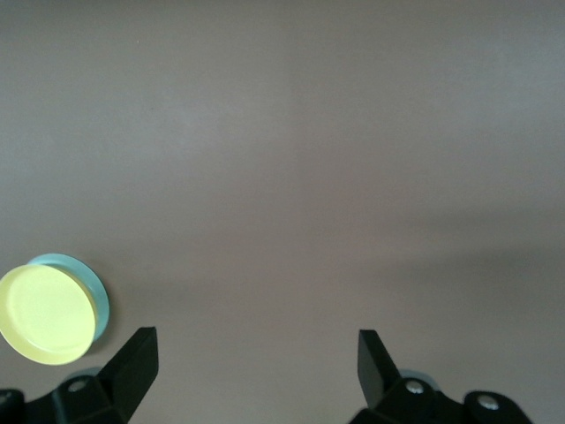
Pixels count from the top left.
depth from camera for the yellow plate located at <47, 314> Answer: 59.6 centimeters
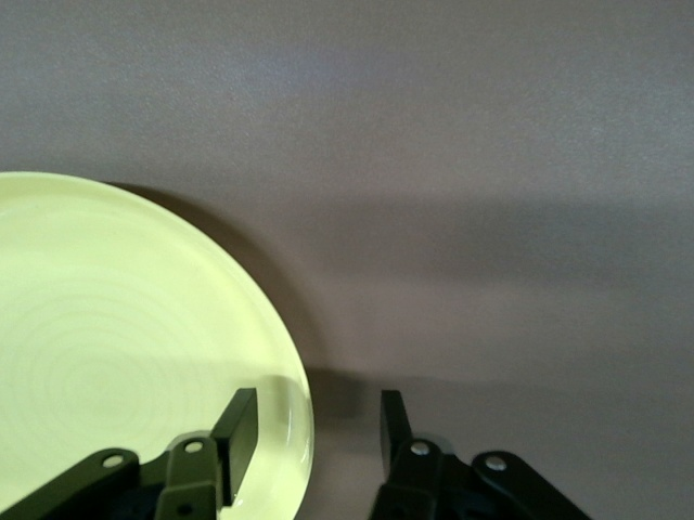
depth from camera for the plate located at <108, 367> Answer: 16.4 centimeters
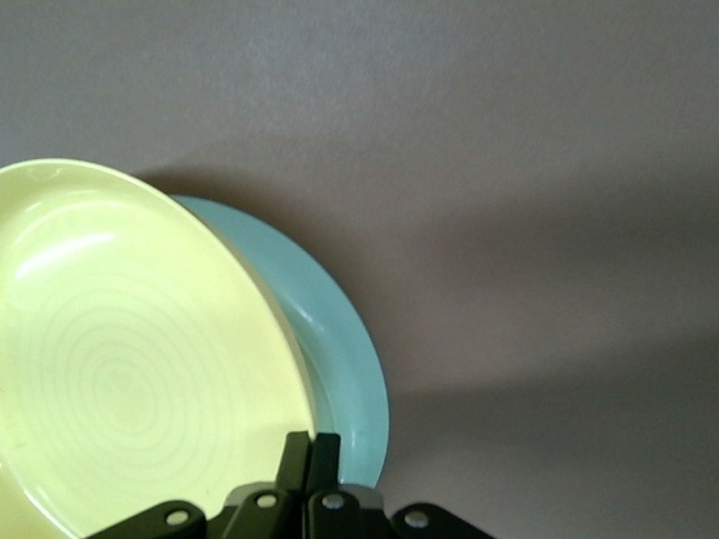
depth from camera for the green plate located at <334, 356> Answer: 19.8 centimeters
